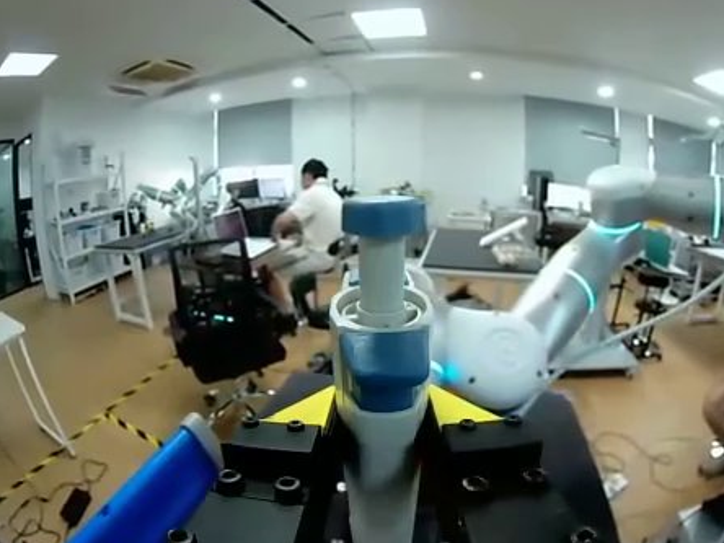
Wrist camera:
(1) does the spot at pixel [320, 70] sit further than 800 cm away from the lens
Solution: No.
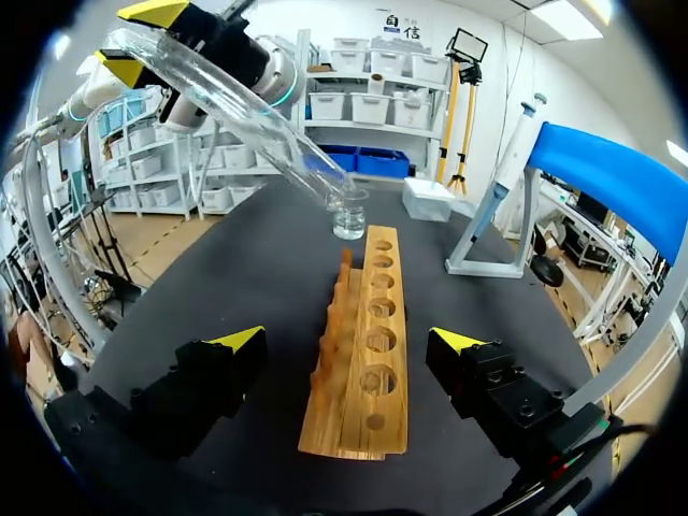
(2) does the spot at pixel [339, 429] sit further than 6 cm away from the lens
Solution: Yes.
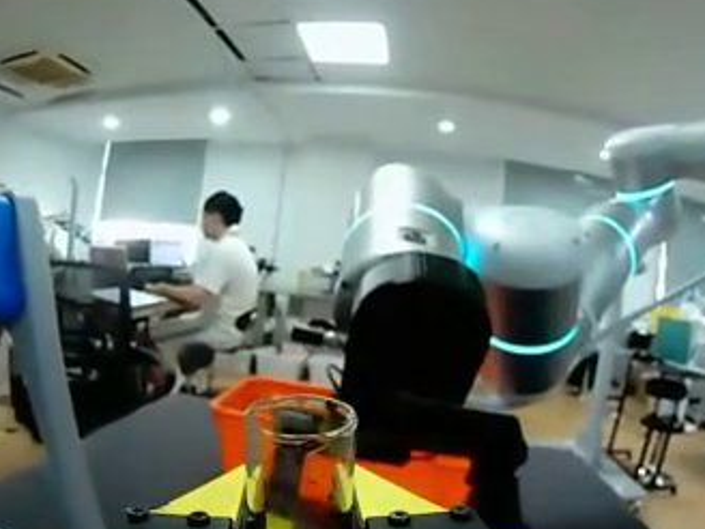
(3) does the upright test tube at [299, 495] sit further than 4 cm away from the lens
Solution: Yes.
